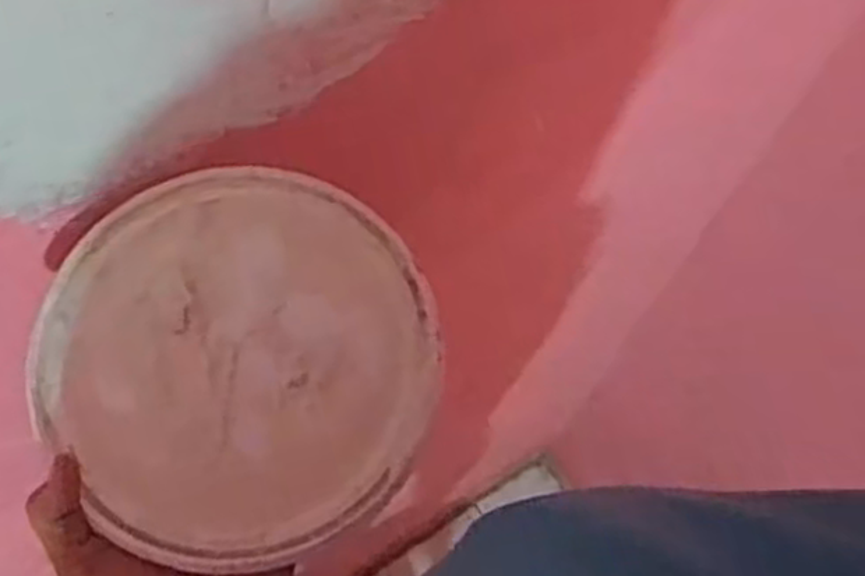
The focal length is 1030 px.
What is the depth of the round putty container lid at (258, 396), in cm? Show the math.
Edges: (27, 370), (440, 370)
Actual span ≈ 18.4 cm
Apparent span = 440 − 27 = 413 px
Distance = focal length × actual span / apparent span = 1030 × 18.4 / 413 = 45.9 cm
